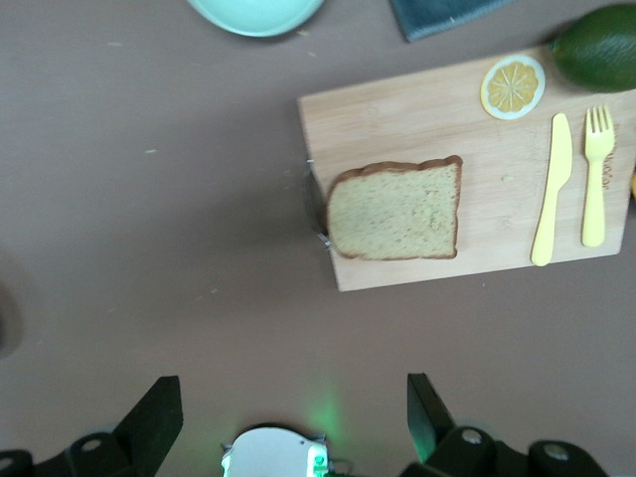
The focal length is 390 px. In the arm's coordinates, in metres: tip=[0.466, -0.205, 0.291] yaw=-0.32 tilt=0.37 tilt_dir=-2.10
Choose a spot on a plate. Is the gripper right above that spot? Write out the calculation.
Plate: pixel (243, 17)
Going straight down, the gripper lands at: (327, 171)
Offset right in the picture ≈ -0.072 m
Offset up in the picture ≈ 0.149 m
Picture right, in the arm's axes = (cos(yaw), sin(yaw)) = (cos(-0.32), sin(-0.32)) = (0.949, -0.315)
Picture up, in the arm's axes = (-sin(yaw), cos(yaw)) = (0.315, 0.949)
Move = offset right × picture right + offset up × picture up = -0.072 × (0.949, -0.315) + 0.149 × (0.315, 0.949) = (-0.021, 0.164) m
Target = tip + move = (0.466, -0.205) + (-0.021, 0.164) = (0.445, -0.041) m
Length of the move = √((-0.021)² + 0.164²) = 0.165 m
Lined up (within 0.02 m)? 0.165 ≥ 0.02, so no
